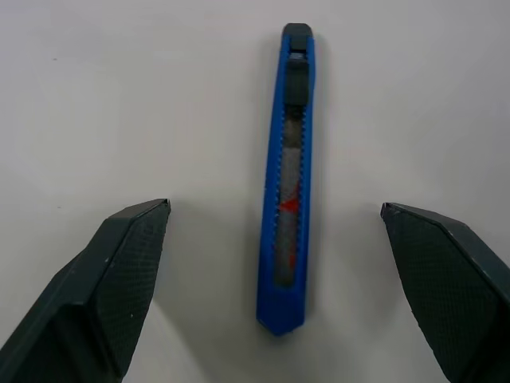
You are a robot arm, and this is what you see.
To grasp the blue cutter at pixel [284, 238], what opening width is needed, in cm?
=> 1.4
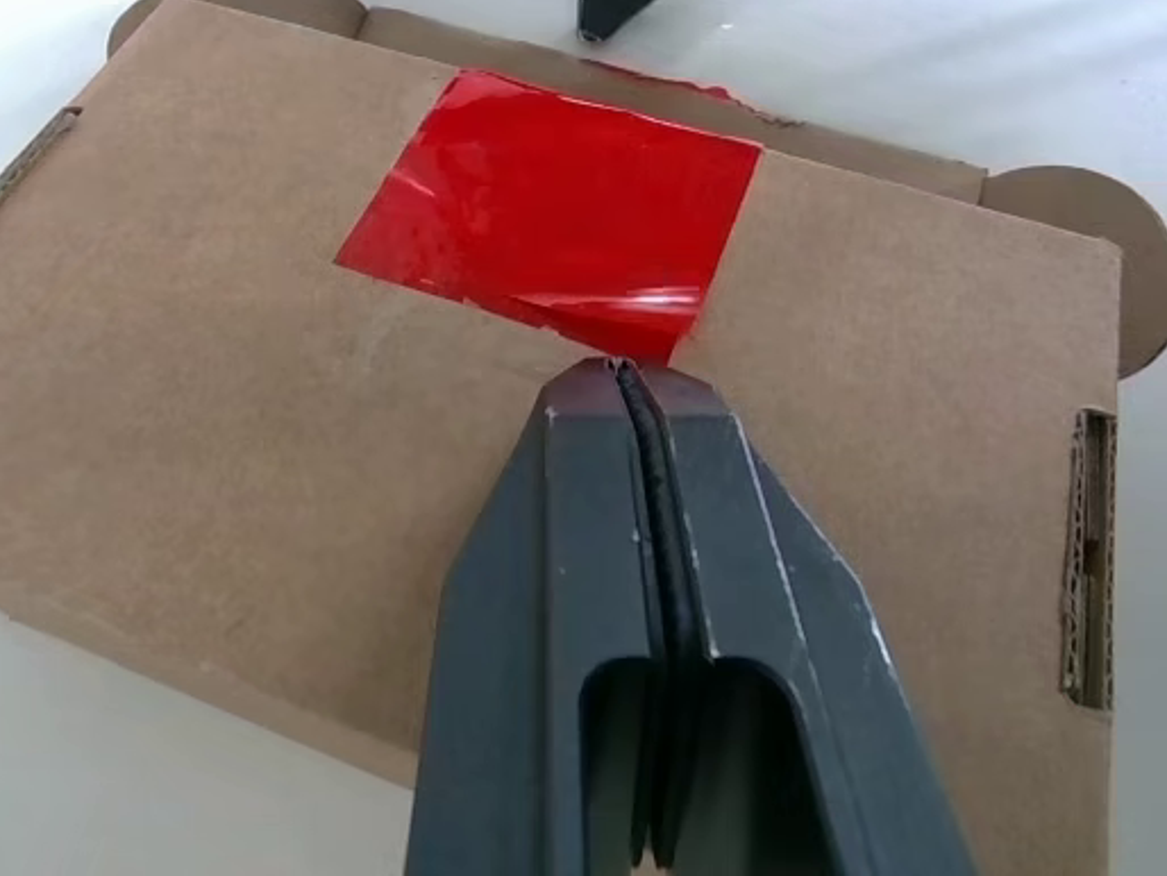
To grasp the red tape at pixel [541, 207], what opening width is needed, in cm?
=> 4.6
